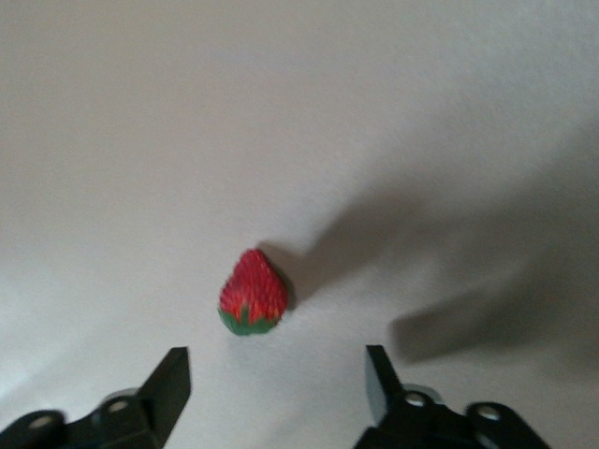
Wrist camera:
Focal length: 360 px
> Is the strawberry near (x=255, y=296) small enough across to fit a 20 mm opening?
No
